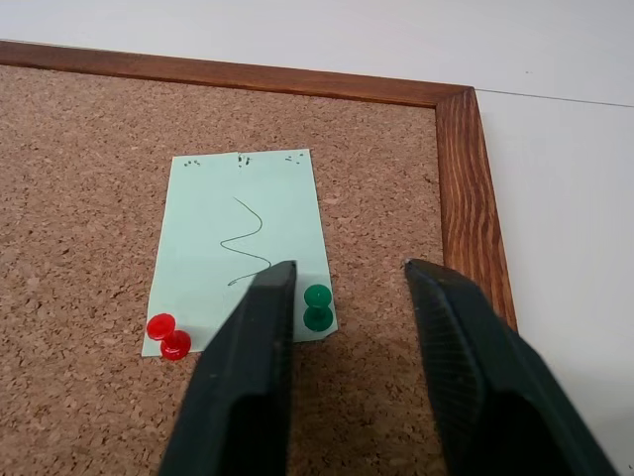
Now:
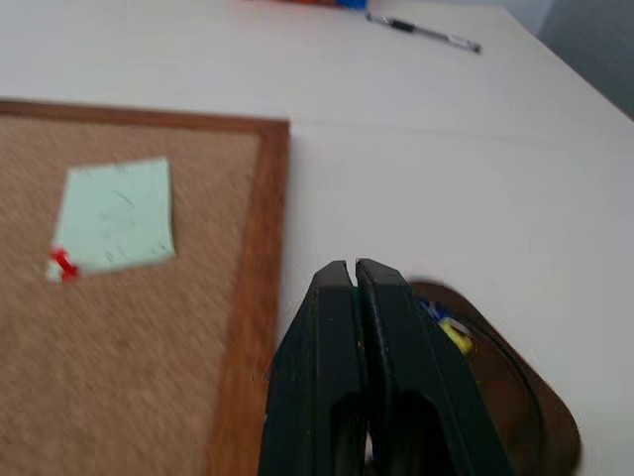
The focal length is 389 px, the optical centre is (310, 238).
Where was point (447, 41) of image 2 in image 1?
out of view
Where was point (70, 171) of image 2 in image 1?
[174, 158]
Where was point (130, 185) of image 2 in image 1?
[255, 186]
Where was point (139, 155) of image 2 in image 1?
[263, 135]
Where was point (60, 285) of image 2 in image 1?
[163, 365]
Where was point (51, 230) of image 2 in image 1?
[150, 257]
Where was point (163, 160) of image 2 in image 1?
[300, 145]
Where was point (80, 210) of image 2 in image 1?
[189, 226]
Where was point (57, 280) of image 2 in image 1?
[159, 355]
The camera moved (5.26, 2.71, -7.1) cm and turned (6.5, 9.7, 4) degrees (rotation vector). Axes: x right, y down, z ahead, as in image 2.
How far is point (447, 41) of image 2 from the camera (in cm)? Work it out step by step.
Same point in image 1: out of view, so can't triangulate
Depth: about 45.4 cm
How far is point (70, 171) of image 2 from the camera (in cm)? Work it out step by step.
Same point in image 1: (174, 158)
Lens distortion: small
With the camera's turn undone = (174, 158) rotated by (-6.5, -9.7, -4) degrees = (93, 211)
Shift in y = 211 - 171 = 40 px
Pixels from centre = 211 - 238 = -27 px
Depth = (focal length * move down - pixels from centre * move ahead) / shift = (389 * 2.71 - (-27) * (-7.1)) / 40 = (1054.19 - 191.7) / 40 = 862.49 / 40 = 21.6 cm
